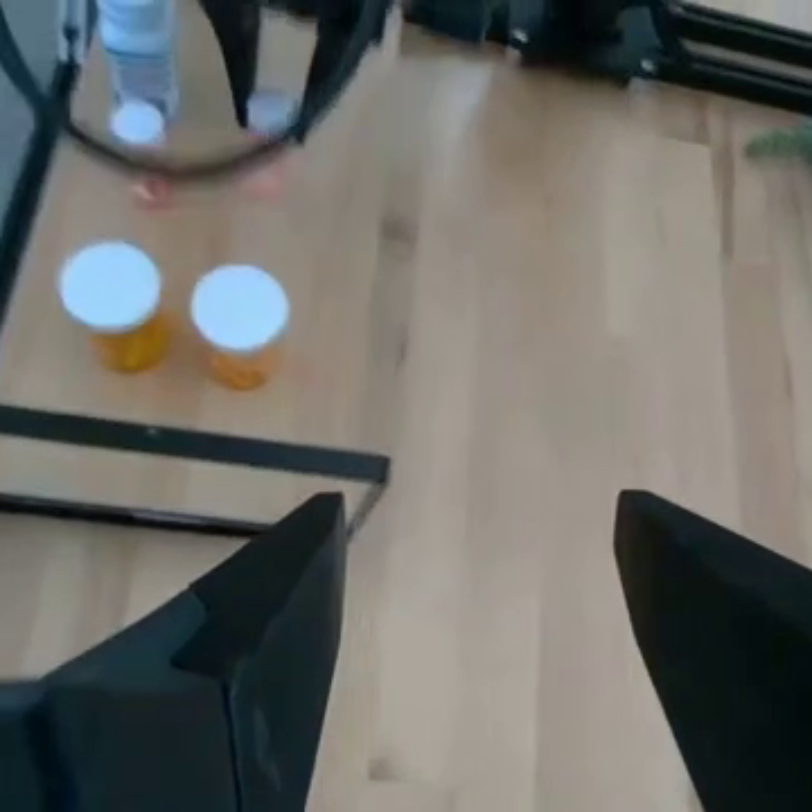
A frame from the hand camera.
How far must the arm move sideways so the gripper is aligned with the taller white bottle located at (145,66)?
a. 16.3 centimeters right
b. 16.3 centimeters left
b.
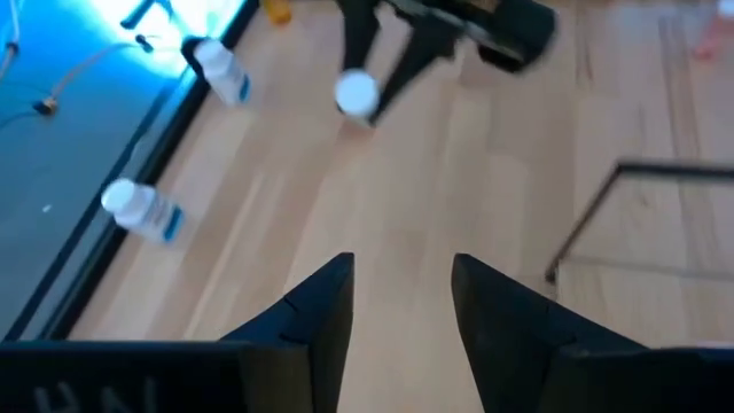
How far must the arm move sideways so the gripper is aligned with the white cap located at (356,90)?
2.0 centimeters left.
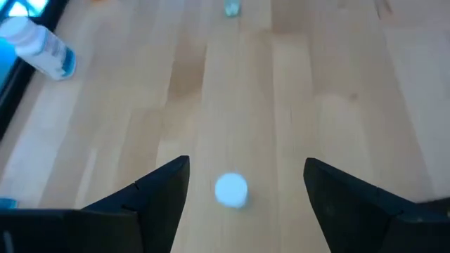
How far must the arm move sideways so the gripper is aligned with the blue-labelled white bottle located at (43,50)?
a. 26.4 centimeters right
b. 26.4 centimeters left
b.
